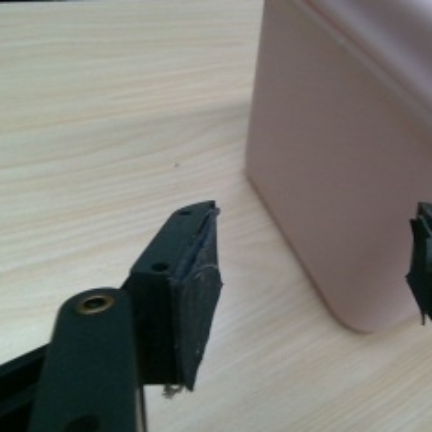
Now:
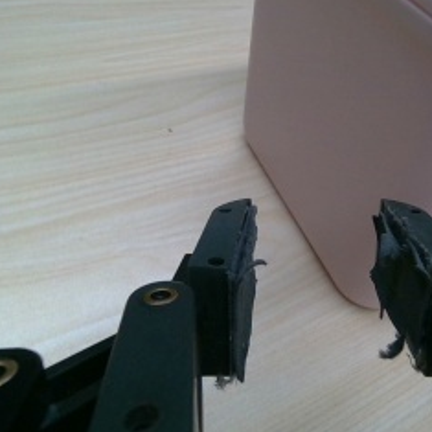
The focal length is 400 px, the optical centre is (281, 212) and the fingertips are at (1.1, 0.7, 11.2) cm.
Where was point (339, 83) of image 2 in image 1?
[335, 130]
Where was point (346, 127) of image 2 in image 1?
[342, 169]
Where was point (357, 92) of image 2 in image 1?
[352, 140]
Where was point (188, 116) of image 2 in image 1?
[193, 151]
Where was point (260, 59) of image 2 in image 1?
[262, 105]
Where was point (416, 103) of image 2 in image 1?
[403, 153]
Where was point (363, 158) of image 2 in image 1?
[357, 198]
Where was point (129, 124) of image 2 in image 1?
[139, 159]
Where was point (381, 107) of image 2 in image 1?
[373, 154]
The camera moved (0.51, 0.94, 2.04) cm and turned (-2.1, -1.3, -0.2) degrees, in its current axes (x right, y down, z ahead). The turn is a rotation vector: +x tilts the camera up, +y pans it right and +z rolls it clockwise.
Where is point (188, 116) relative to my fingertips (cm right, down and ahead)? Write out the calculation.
Same point in image 1: (193, 151)
Lens distortion: small
Without the rotation = (193, 151) rotated by (2.1, 1.3, 0.2) degrees = (202, 136)
Shift in y = 136 - 116 = 20 px
Pixels from centre = 136 - 212 = -76 px
Depth = (focal length * move down - pixels from centre * move ahead) / shift = (400 * 0.94 - (-76) * 2.04) / 20 = (376 - (-155.04)) / 20 = 531.04 / 20 = 26.6 cm
Right of the camera = (x - centre x) * depth / focal length = (188 - 281) * 26.6 / 400 = -6.2 cm
Down from the camera = (y - centre y) * depth / focal length = (116 - 212) * 26.6 / 400 = -6.4 cm
From the fingertips = (right, down, depth) - fingertips = (-6.2, -6.4, 26.6) - (1.1, 0.7, 11.2) = (-7.3, -7.1, 15.4) cm
Between the fingers? no
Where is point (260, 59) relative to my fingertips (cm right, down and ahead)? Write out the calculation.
Same point in image 1: (262, 105)
Lens distortion: small
Without the rotation = (262, 105) rotated by (2.1, 1.3, 0.2) degrees = (271, 89)
Shift in y = 89 - 59 = 30 px
Pixels from centre = 89 - 212 = -123 px
Depth = (focal length * move down - pixels from centre * move ahead) / shift = (400 * 0.94 - (-123) * 2.04) / 30 = (376 - (-250.92)) / 30 = 626.92 / 30 = 20.9 cm
Right of the camera = (x - centre x) * depth / focal length = (260 - 281) * 20.9 / 400 = -1.1 cm
Down from the camera = (y - centre y) * depth / focal length = (59 - 212) * 20.9 / 400 = -8.0 cm
From the fingertips = (right, down, depth) - fingertips = (-1.1, -8.0, 20.9) - (1.1, 0.7, 11.2) = (-2.2, -8.7, 9.7) cm
Between the fingers? no
